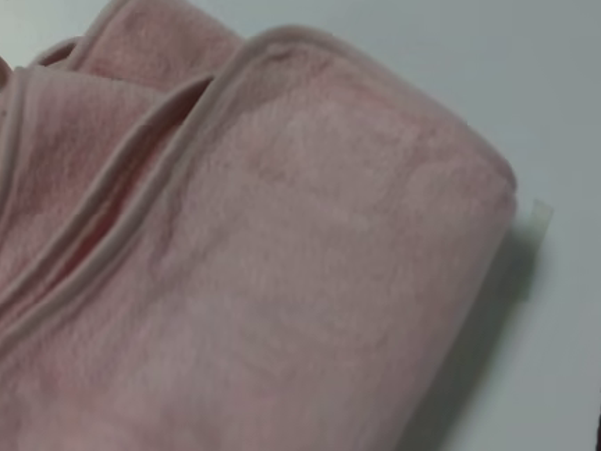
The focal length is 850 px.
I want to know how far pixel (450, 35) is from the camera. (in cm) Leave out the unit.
35.1
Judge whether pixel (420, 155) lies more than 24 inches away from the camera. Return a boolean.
False
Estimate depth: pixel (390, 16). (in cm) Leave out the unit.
35.1
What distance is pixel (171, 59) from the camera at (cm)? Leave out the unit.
32.2
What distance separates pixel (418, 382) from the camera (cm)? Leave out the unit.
28.0
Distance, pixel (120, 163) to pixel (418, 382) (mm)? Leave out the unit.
124
